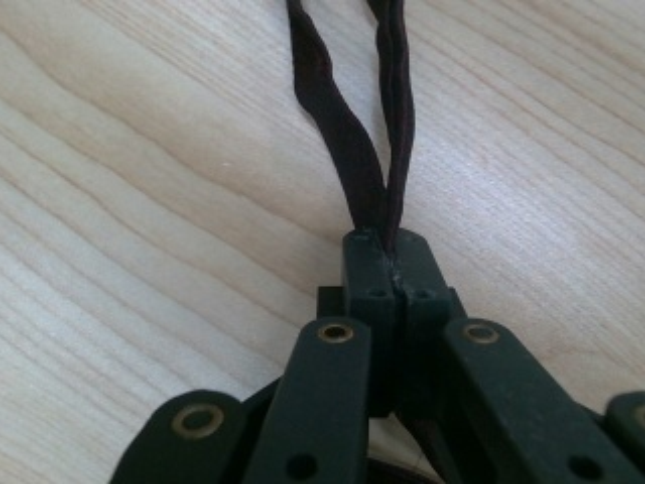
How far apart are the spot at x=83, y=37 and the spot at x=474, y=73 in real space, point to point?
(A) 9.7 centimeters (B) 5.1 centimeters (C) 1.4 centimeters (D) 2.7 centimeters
A
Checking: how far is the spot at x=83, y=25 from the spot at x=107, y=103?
2.0 centimeters
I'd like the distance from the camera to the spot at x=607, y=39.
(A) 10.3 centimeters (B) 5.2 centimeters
A
